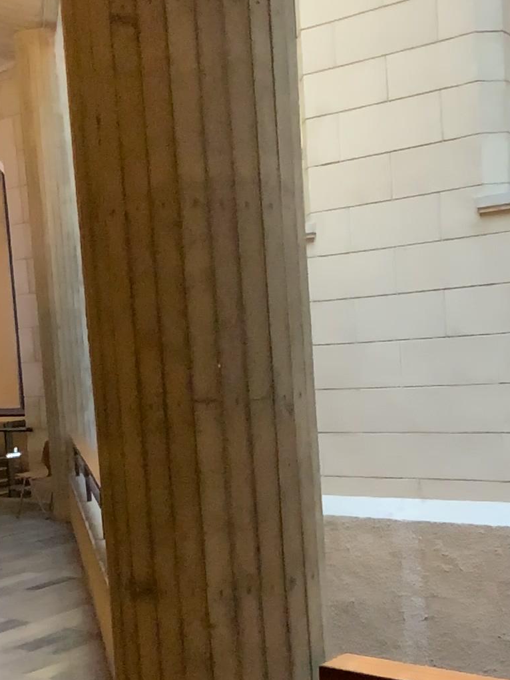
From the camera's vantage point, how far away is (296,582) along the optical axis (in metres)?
2.43

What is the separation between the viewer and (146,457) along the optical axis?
2.37 m

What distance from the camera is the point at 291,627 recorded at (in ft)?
7.94

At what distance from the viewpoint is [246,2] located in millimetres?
2379

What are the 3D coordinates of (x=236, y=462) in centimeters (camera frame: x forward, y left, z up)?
(234, 4, -27)

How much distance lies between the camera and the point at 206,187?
234 cm

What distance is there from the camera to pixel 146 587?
7.83ft

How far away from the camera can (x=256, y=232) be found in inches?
93.1

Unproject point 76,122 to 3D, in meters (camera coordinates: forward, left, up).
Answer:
(2.46, 0.41, 0.49)

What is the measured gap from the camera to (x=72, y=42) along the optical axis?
2.45 metres

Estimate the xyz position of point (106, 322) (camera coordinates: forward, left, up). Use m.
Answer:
(2.40, 0.33, 0.04)

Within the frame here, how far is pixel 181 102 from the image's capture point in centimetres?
234
